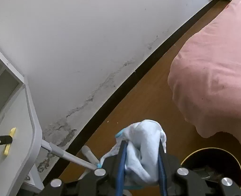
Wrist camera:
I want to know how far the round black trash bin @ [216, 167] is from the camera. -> The camera is 0.469 m from the round black trash bin @ [216, 167].
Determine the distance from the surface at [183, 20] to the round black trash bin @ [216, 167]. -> Around 1.391 m, point to point.
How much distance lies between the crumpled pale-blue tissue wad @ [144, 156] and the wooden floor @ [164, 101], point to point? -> I'd say 0.872 m.
